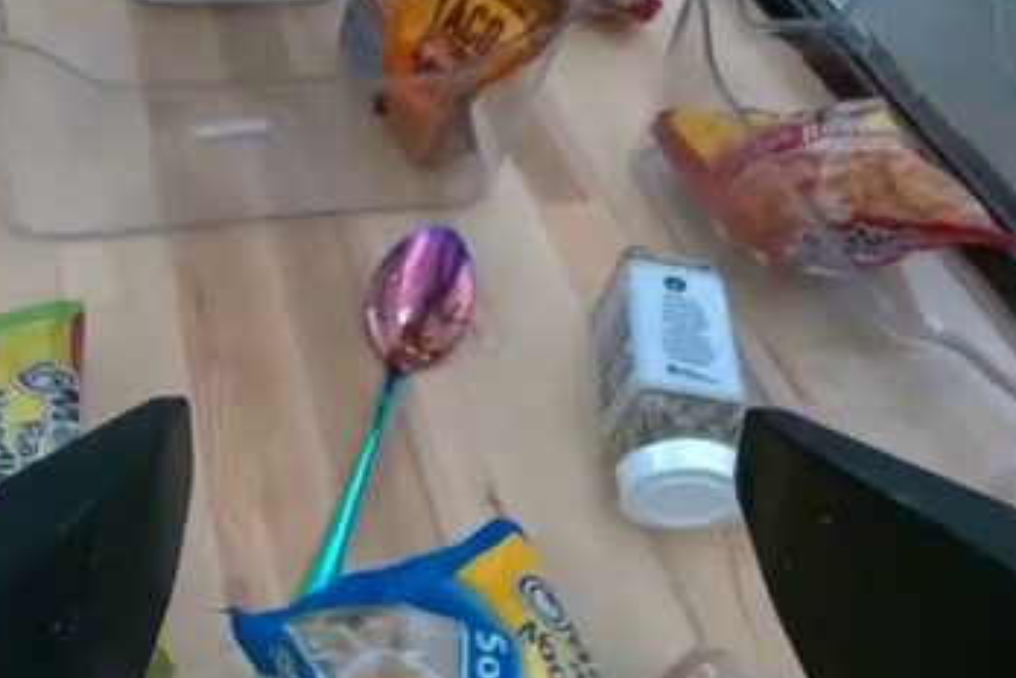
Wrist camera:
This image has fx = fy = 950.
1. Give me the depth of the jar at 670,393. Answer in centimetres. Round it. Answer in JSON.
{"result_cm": 34}
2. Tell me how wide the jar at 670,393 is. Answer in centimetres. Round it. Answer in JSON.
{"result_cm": 5}
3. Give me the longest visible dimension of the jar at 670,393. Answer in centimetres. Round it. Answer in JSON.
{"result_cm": 11}
